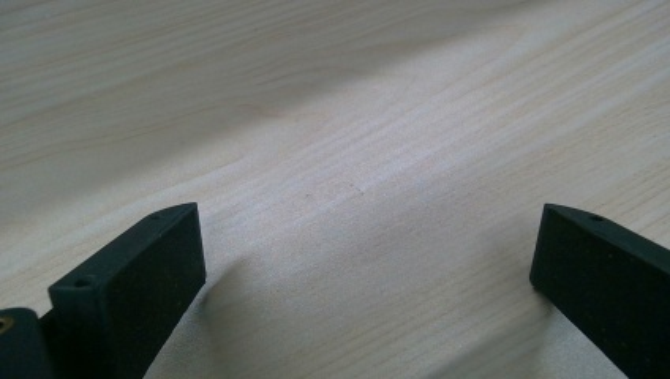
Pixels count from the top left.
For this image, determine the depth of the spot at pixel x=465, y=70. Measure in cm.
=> About 17.9 centimetres.
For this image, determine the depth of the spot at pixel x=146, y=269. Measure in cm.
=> About 7.0 centimetres.
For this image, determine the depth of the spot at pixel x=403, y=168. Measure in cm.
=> About 15.1 centimetres.
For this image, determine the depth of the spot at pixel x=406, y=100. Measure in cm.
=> About 17.0 centimetres.
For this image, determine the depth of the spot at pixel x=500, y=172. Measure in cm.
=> About 14.8 centimetres.
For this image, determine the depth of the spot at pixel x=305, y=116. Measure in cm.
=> About 16.9 centimetres.
